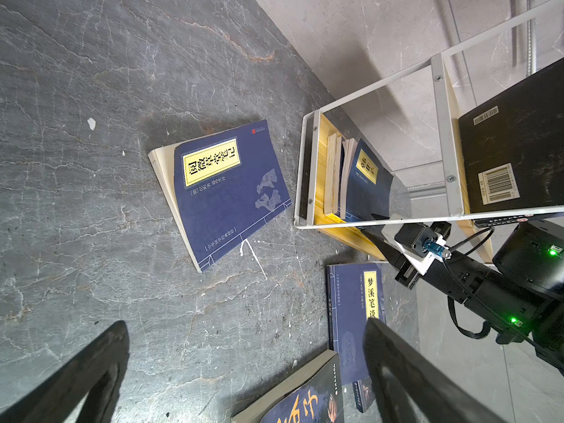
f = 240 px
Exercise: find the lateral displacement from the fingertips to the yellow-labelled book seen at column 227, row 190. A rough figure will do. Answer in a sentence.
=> It comes to 21 millimeters to the left.
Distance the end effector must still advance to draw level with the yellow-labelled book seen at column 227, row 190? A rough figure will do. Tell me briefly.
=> 205 millimeters or so.
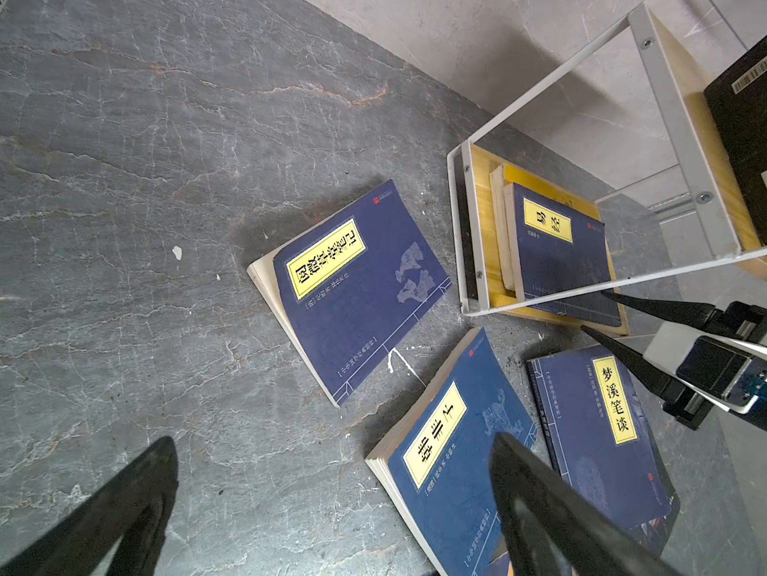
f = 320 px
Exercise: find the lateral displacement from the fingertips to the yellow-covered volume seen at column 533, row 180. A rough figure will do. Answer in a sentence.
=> It comes to 256 millimeters to the right.
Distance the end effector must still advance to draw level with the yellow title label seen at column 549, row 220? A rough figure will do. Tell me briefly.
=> 307 millimeters or so.
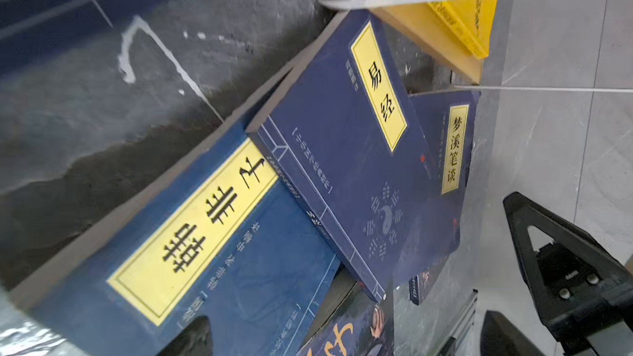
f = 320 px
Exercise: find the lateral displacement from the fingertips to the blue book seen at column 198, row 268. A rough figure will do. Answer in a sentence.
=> It comes to 62 millimeters to the left.
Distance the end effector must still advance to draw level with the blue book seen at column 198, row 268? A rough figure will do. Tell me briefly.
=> 39 millimeters or so.
